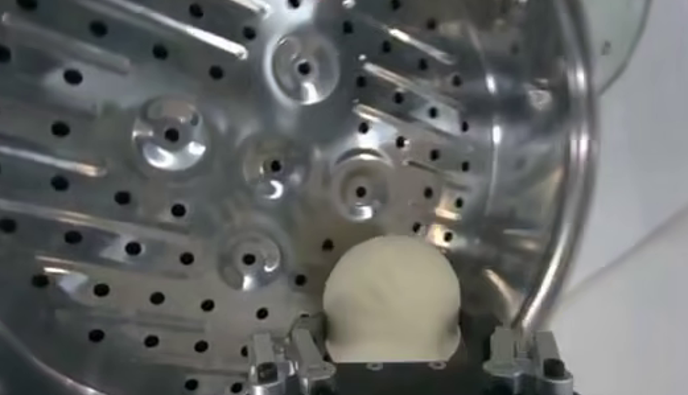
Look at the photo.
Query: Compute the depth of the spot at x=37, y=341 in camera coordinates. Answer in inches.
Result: 8.0 in.
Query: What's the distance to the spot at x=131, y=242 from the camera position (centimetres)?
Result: 21.2 cm.
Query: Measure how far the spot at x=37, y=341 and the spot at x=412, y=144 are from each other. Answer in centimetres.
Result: 20.7 cm.
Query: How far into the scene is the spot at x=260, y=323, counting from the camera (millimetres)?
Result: 241 mm.
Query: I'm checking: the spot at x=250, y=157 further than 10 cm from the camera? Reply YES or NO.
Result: YES.
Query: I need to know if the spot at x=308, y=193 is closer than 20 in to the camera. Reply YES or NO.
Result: YES.
